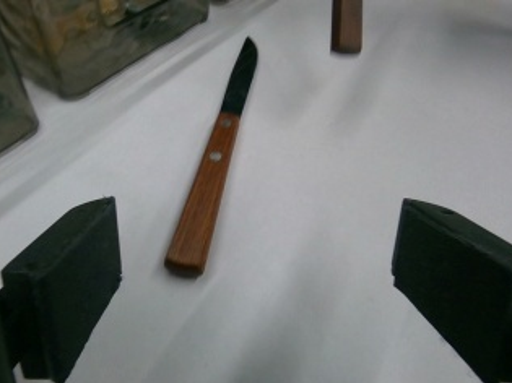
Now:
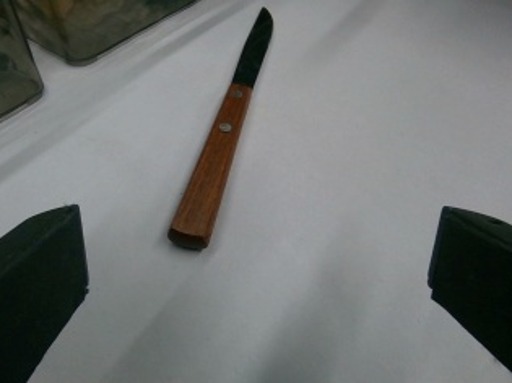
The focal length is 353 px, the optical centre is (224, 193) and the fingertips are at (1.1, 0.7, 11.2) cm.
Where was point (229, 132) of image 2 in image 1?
[220, 160]
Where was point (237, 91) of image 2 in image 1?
[225, 120]
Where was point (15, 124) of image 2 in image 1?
[12, 160]
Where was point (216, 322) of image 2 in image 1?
[214, 347]
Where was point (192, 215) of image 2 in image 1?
[187, 244]
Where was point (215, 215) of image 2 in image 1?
[209, 242]
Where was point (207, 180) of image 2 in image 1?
[200, 209]
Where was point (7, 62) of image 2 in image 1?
[3, 100]
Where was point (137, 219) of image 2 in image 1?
[134, 250]
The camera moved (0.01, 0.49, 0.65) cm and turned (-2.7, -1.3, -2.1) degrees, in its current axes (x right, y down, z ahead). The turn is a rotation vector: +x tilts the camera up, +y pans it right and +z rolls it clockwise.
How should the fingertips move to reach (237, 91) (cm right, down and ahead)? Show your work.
Same point in image 1: (225, 120)
Lens distortion: small
Without the rotation = (225, 120) rotated by (2.7, 1.3, 2.1) degrees = (236, 103)
Parallax in y = 103 - 91 = 12 px
Pixels from centre = 103 - 193 = -90 px
Depth = (focal length · move down - pixels from centre · move ahead) / parallax = (353 · 0.49 - (-90) · 0.65) / 12 = (172.97 - (-58.5)) / 12 = 231.47 / 12 = 19.3 cm
Right of the camera = (x - centre x) · depth / focal length = (237 - 224) · 19.3 / 353 = 0.7 cm
Down from the camera = (y - centre y) · depth / focal length = (91 - 193) · 19.3 / 353 = -5.6 cm
Offset = (right, down, depth) - fingertips = (0.7, -5.6, 19.3) - (1.1, 0.7, 11.2) = (-0.4, -6.3, 8.1) cm
Between the fingers? no
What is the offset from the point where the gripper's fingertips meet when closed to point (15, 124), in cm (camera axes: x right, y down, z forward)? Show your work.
Same point in image 1: (12, 160)
Lens distortion: small, but the shift is too small to rely on once the turn is undone
Depth ≈ 17.2 cm
Right of the camera = (x - centre x) · depth / focal length = (15 - 224) · 17.2 / 353 = -10.2 cm
Down from the camera = (y - centre y) · depth / focal length = (124 - 193) · 17.2 / 353 = -3.4 cm
Offset = (right, down, depth) - fingertips = (-10.2, -3.4, 17.2) - (1.1, 0.7, 11.2) = (-11.3, -4.1, 6.0) cm
Between the fingers? no
